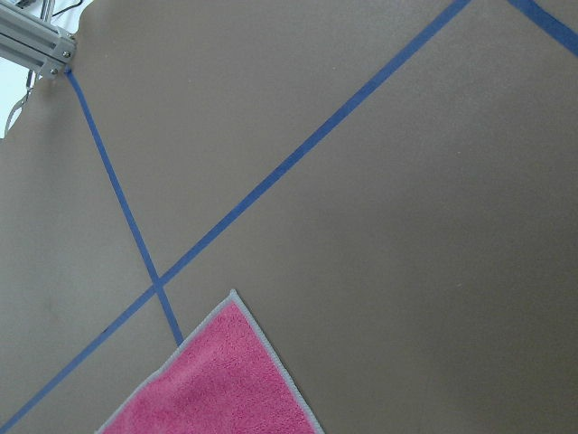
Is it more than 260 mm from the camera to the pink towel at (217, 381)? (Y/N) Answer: Y
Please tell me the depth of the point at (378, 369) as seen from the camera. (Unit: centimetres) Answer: 30.1 cm
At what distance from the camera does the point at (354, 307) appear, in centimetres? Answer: 31.7 cm
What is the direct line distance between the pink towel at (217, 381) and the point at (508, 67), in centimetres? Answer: 33.7 cm
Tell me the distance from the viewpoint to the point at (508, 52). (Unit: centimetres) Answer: 28.6 cm
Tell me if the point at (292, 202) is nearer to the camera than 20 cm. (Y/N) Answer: N
